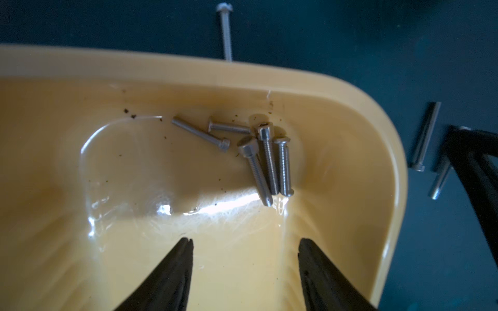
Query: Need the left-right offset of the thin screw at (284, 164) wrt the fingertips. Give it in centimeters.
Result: Looks like 2.5 centimetres to the right.
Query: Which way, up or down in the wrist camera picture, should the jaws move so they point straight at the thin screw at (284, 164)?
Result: Should be up.
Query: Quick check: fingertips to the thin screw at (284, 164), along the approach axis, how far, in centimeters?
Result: Around 3.9 centimetres forward.
